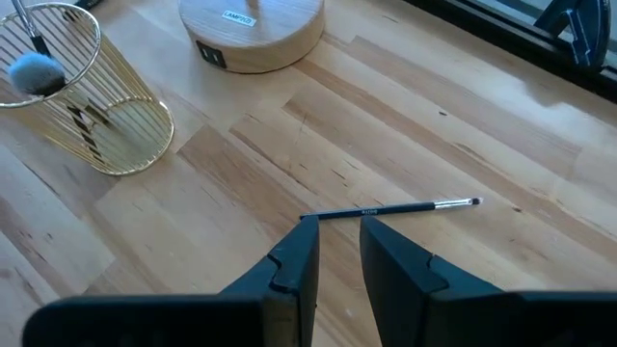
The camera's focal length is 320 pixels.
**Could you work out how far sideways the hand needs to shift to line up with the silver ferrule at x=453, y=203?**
right 10.0 centimetres

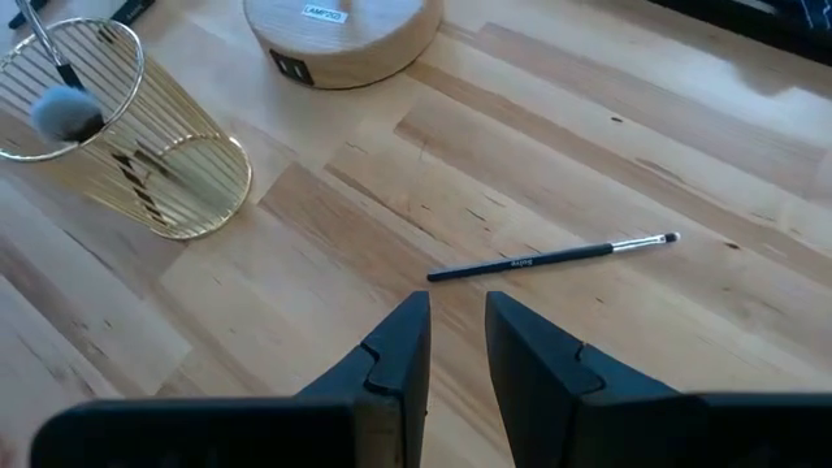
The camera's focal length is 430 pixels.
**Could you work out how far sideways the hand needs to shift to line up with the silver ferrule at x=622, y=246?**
right 10.3 centimetres

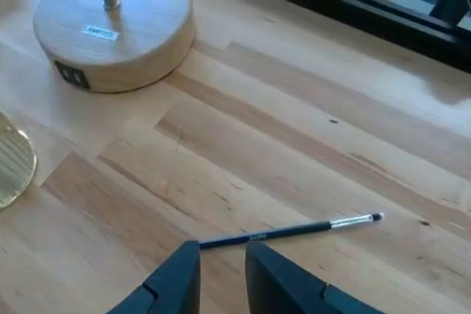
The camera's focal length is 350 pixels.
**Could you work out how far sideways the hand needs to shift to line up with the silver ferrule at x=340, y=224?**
right 9.3 centimetres

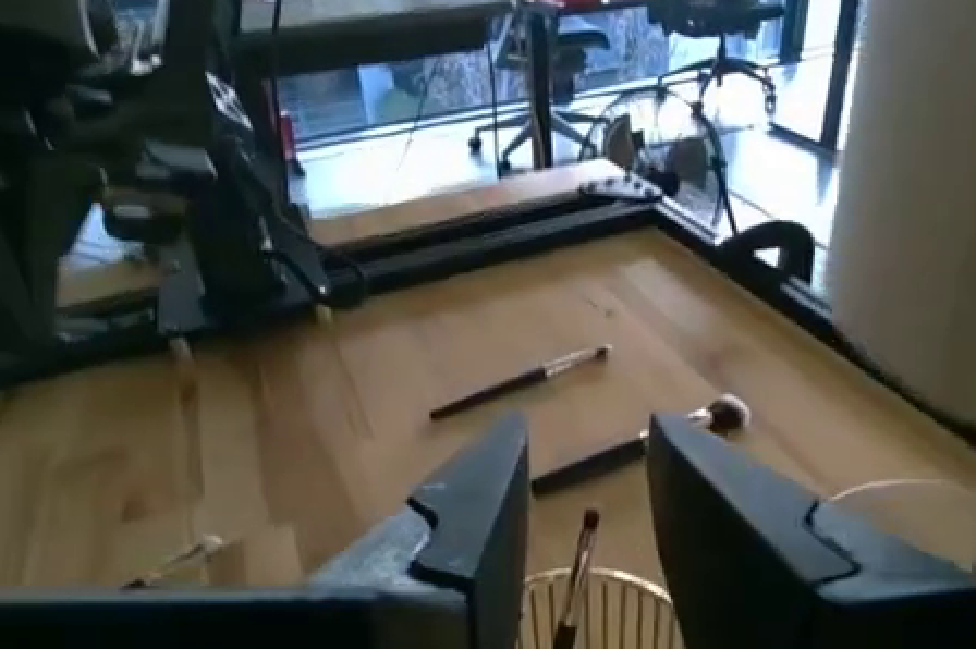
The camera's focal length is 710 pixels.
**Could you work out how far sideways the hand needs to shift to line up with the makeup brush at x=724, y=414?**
right 10.3 centimetres

